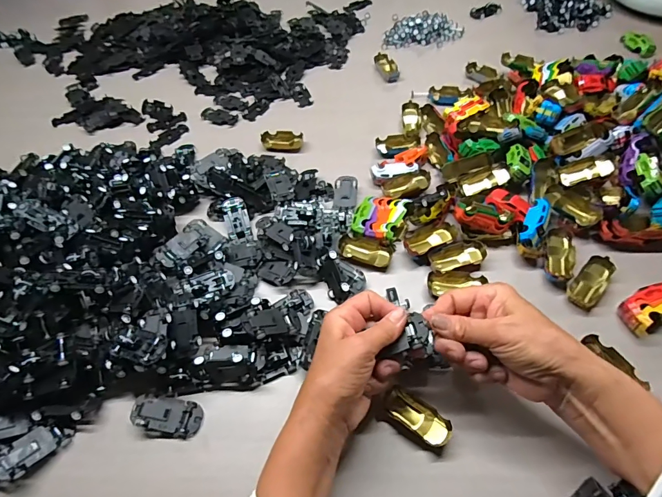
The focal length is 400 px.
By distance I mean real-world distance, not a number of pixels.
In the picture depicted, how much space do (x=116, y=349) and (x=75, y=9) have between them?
992 mm

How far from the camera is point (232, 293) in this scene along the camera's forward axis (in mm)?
444

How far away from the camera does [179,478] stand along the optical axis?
0.365 m

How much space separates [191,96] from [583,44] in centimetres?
70.0

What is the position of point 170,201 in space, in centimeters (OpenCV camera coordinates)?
(-21.0, -6.2, 52.2)

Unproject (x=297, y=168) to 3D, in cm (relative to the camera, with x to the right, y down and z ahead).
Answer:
(-4.7, -11.3, 56.5)

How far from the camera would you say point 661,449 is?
276 millimetres

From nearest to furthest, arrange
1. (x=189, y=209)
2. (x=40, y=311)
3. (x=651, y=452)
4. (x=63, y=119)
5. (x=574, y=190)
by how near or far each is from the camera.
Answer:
(x=651, y=452) → (x=40, y=311) → (x=574, y=190) → (x=189, y=209) → (x=63, y=119)

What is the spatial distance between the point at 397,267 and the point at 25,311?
1.296ft

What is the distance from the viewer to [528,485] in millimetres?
340

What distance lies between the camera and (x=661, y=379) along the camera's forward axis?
39.5 centimetres

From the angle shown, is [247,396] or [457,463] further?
[247,396]

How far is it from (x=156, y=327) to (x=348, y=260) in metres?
0.219

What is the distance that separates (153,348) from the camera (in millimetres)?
378

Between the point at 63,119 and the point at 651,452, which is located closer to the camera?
the point at 651,452

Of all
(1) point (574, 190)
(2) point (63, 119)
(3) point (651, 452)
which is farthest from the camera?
(2) point (63, 119)

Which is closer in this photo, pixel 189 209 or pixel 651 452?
pixel 651 452

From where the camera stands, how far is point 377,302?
0.368 metres

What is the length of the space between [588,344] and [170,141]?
62.5cm

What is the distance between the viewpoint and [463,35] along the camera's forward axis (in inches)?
29.80

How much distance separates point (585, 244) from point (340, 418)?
361 mm

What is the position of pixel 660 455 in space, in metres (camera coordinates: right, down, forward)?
(0.227, 0.143, 0.275)

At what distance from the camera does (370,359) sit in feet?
1.033
